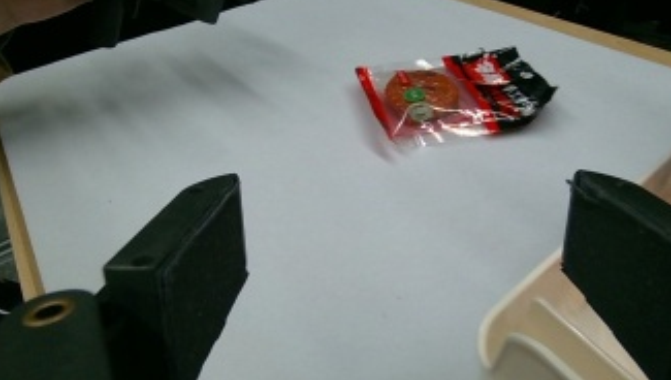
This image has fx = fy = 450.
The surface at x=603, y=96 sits 364 mm from the camera.
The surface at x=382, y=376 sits 216 mm from the camera.
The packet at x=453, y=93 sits 357 mm from the camera.
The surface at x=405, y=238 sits 276 mm from the camera.
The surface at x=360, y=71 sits 399 mm from the camera.
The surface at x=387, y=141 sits 351 mm from the camera.
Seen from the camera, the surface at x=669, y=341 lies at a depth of 68 mm.
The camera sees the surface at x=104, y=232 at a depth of 312 mm.
